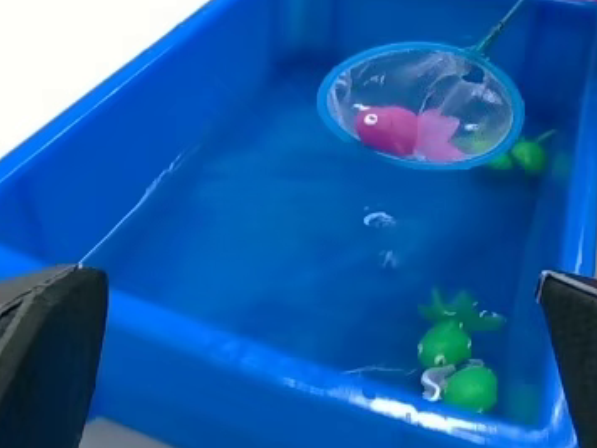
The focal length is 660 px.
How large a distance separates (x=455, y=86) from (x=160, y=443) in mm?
157

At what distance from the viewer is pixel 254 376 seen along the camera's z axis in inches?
6.46

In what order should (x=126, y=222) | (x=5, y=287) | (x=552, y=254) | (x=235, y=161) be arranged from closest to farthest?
(x=5, y=287) → (x=552, y=254) → (x=126, y=222) → (x=235, y=161)

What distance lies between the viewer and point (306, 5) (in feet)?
1.27

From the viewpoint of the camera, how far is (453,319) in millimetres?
252

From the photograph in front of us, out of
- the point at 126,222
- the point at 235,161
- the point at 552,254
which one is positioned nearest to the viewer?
the point at 552,254

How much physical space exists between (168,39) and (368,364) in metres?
0.16

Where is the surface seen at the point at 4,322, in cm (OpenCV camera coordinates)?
(-3.2, 1.1, 7.1)

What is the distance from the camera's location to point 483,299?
26.4 centimetres

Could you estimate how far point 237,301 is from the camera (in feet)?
0.86

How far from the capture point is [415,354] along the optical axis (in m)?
0.24

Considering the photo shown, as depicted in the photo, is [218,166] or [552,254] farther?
[218,166]

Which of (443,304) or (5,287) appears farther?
(443,304)

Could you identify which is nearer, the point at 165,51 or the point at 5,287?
the point at 5,287

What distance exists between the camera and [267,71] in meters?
0.38

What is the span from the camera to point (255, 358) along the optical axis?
6.54 inches

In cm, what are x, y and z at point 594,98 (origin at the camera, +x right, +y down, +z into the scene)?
(12.1, -5.2, 27.2)

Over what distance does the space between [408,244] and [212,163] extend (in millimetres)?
105

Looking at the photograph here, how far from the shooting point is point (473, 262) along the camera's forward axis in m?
0.28

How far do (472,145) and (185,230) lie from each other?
0.14 metres

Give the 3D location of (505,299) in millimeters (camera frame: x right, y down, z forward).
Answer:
(83, 31, 266)

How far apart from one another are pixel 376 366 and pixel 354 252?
6.2 cm

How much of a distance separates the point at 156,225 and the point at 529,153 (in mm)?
186
